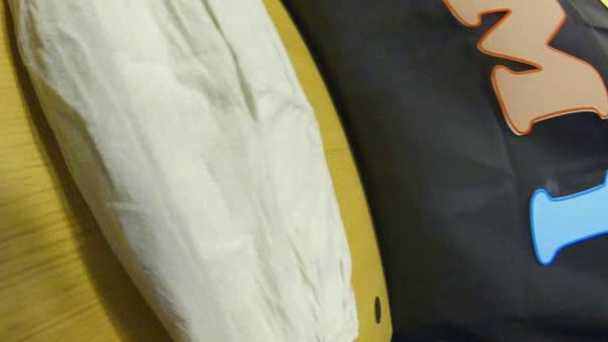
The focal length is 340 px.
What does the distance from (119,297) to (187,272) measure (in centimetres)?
3.2

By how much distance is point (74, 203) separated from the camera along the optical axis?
0.101 m

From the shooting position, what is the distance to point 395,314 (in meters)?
0.760

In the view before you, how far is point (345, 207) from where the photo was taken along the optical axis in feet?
1.716

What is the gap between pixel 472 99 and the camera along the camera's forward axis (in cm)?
65.3

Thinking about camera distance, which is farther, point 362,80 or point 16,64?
point 362,80

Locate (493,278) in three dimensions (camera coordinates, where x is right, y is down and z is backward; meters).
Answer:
(0.456, 0.240, -0.652)

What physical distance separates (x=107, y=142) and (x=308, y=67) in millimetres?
598

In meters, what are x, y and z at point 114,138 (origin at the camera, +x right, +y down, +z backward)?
(-0.072, -0.017, -0.117)

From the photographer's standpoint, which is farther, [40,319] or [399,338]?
[399,338]

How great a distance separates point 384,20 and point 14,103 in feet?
2.487

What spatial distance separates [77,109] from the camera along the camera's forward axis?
105 mm

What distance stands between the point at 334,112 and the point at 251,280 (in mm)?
592

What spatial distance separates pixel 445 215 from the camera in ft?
2.234

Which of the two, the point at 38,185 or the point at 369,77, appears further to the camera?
the point at 369,77

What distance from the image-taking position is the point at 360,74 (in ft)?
2.430

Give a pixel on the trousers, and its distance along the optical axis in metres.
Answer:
[187, 131], 0.186 metres

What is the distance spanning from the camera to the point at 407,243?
0.727 metres
